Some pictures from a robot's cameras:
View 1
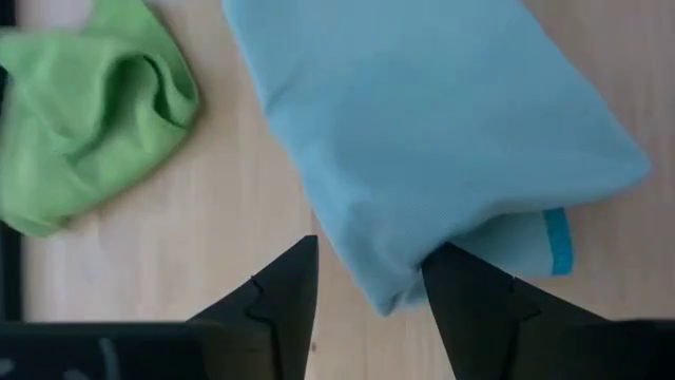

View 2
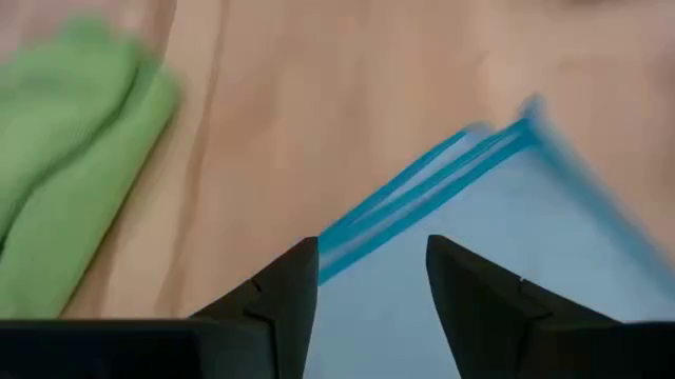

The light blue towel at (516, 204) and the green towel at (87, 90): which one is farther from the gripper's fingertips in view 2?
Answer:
the green towel
